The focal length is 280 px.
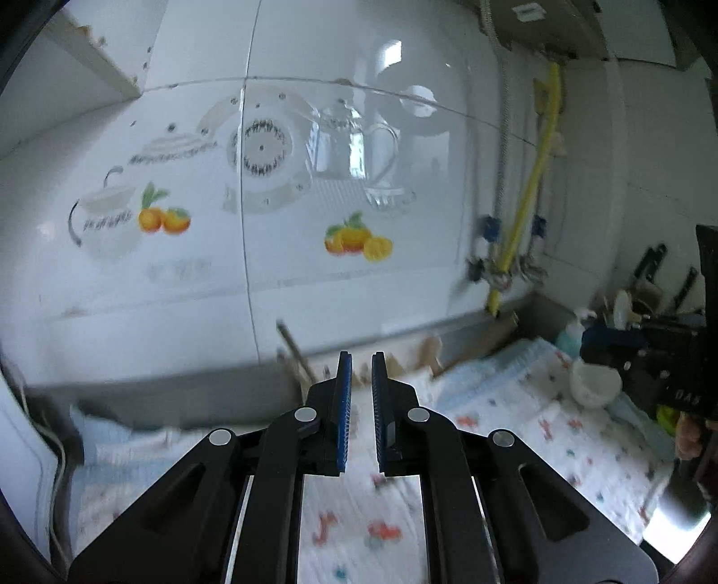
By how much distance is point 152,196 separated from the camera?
0.734 feet

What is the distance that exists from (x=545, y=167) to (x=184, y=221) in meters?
0.684

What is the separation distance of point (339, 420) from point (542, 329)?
2.301 ft

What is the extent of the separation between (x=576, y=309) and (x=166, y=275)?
72.3 cm

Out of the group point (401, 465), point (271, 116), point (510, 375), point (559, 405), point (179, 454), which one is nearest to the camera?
point (401, 465)

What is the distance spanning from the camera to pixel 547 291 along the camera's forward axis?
58.7 cm

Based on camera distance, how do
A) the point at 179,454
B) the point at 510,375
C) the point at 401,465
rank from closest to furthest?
the point at 401,465 < the point at 179,454 < the point at 510,375

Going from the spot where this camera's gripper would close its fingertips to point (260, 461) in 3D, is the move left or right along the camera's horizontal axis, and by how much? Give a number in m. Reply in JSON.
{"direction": "left", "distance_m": 0.026}

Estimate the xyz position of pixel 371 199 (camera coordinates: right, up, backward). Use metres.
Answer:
(0.013, 0.118, -0.344)

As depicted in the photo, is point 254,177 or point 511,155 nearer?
point 254,177

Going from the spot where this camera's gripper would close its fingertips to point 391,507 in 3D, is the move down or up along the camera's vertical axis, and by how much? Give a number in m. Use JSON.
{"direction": "down", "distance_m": 0.231}

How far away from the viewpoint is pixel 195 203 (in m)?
0.251

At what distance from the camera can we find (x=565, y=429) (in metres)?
0.342

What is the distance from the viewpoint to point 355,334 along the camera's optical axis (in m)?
0.412

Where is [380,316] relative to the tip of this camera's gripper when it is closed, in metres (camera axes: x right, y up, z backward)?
(0.030, -0.004, -0.290)

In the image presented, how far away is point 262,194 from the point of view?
0.283 metres

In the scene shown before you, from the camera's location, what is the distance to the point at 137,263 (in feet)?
0.786

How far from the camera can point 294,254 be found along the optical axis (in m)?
0.326

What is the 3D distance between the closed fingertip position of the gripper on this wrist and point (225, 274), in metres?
0.235

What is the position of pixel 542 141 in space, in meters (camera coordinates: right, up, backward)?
(0.308, 0.253, -0.345)

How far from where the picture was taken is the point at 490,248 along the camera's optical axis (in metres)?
0.434

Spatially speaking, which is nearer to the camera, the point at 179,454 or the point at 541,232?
the point at 179,454

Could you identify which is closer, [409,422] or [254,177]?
[409,422]

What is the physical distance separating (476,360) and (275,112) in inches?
22.69

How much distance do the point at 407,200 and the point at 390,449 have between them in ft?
1.143

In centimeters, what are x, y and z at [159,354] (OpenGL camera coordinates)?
(-26.5, -8.3, -28.5)

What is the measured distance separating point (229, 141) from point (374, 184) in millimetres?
188
